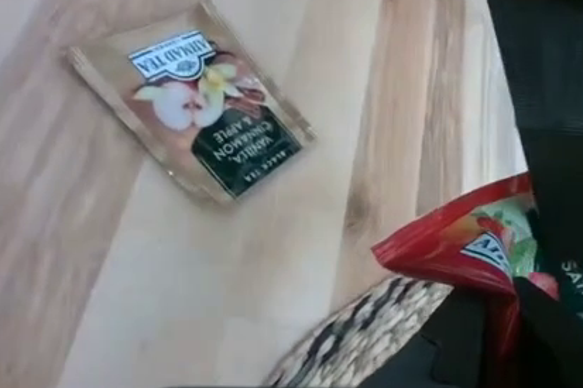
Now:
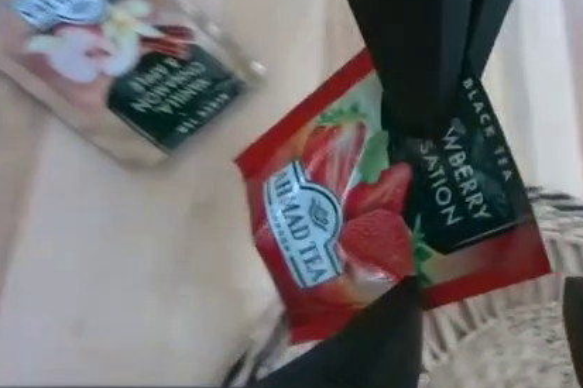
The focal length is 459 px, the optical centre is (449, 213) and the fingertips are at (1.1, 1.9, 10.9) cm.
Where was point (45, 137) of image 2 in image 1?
[140, 175]
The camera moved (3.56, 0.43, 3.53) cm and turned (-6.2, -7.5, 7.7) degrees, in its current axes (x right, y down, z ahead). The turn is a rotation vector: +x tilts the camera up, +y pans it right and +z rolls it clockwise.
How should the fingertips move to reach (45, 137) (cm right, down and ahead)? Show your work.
Same point in image 1: (140, 175)
Lens distortion: small
Corrected for the turn = (140, 175) rotated by (6.2, 7.5, -7.7) degrees = (213, 165)
Parallax in x = 213 - 45 = 168 px
Pixels from centre = 213 - 449 = -236 px
Depth = (focal length * move right - pixels from centre * move ahead) / parallax = (459 * 3.56 - (-236) * 3.53) / 168 = (1634.04 - (-833.08)) / 168 = 2467.12 / 168 = 14.7 cm
Right of the camera ~ -13.1 cm
Down from the camera ~ -2.5 cm
From the fingertips = (right, down, depth) - fingertips = (-13.1, -2.5, 14.7) - (1.1, 1.9, 10.9) = (-14.2, -4.4, 3.8) cm
Between the fingers? no
